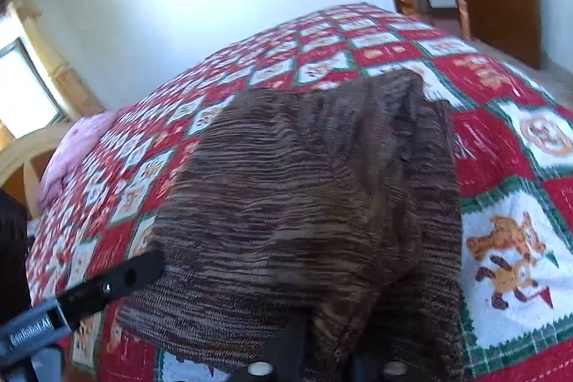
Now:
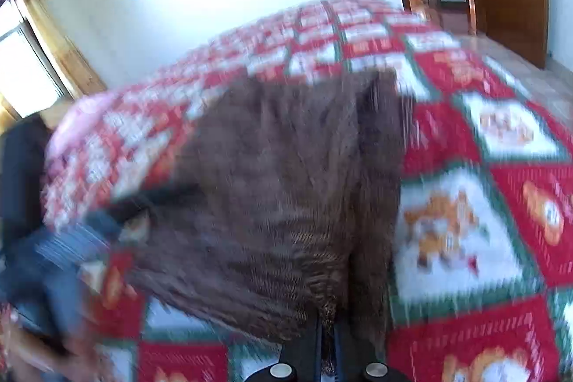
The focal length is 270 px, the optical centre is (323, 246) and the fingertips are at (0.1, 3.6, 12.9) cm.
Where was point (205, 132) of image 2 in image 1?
[212, 149]
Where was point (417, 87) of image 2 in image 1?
[447, 95]
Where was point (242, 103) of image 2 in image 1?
[253, 116]
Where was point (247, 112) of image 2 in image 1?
[259, 125]
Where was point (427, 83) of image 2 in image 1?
[455, 89]
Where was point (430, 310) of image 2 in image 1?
[509, 351]
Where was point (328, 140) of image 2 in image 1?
[363, 152]
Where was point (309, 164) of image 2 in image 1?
[342, 179]
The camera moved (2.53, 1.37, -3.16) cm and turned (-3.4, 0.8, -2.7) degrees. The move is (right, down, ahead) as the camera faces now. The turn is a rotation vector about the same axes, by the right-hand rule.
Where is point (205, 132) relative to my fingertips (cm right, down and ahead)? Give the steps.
Same point in image 1: (212, 149)
Lens distortion: too large to triangulate
Depth ≈ 23.8 cm
Right of the camera ≈ -12.0 cm
Down from the camera ≈ -11.5 cm
From the fingertips = (right, down, depth) - fingertips = (-12.0, -11.5, 23.8) - (0.1, 3.6, 12.9) = (-12.1, -15.1, 10.9) cm
Would the fingertips close on that exact spot? no
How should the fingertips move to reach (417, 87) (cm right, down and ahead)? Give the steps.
Same point in image 1: (447, 95)
Lens distortion: too large to triangulate
Depth ≈ 23.5 cm
Right of the camera ≈ 9.9 cm
Down from the camera ≈ -16.6 cm
From the fingertips = (right, down, depth) - fingertips = (9.9, -16.6, 23.5) - (0.1, 3.6, 12.9) = (9.8, -20.2, 10.6) cm
Would the fingertips close on that exact spot? no
